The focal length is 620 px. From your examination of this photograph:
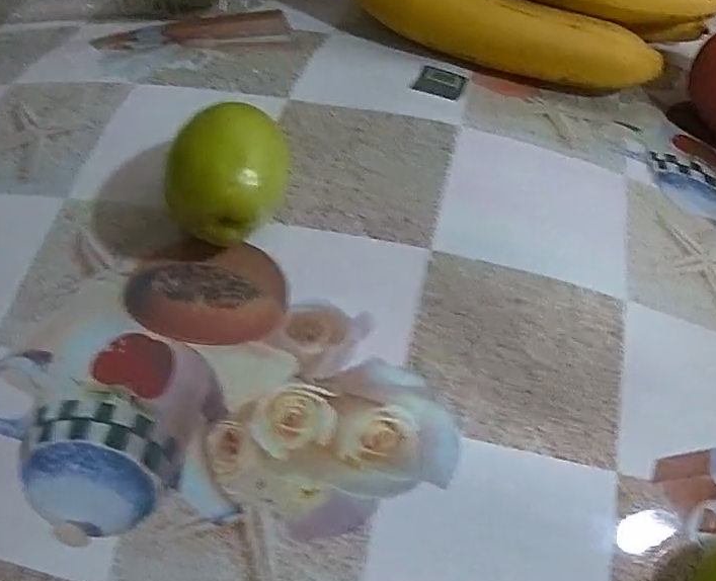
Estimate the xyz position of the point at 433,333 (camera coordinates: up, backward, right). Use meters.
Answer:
(-0.013, -0.186, 0.023)

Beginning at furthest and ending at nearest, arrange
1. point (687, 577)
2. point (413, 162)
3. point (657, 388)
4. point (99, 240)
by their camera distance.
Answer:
1. point (413, 162)
2. point (99, 240)
3. point (657, 388)
4. point (687, 577)

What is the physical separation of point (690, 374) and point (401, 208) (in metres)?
0.11

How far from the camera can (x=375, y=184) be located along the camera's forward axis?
218 millimetres

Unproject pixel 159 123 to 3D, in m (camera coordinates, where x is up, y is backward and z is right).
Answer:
(0.070, -0.234, -0.078)

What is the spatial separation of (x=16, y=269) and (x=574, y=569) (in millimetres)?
205

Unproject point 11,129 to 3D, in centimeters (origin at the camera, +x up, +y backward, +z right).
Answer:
(8.1, -23.6, -14.8)

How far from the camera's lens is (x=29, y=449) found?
0.16 meters

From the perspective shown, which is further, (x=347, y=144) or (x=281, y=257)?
(x=347, y=144)

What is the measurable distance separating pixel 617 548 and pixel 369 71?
20.8 cm

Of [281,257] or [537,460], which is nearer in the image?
[537,460]

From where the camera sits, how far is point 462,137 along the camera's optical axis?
23.5 centimetres

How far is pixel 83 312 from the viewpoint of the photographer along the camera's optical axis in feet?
0.61

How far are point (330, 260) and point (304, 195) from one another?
0.098ft

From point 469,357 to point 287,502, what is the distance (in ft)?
0.22

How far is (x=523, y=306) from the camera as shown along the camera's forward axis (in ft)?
0.63

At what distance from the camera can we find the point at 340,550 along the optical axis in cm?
14.9

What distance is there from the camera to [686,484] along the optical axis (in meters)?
0.16

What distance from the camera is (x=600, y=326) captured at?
19.1cm

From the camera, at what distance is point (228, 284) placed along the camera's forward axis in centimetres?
19.4

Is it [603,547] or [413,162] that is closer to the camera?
[603,547]

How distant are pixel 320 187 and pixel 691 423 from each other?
0.480ft

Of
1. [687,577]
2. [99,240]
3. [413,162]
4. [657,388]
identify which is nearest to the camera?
[687,577]
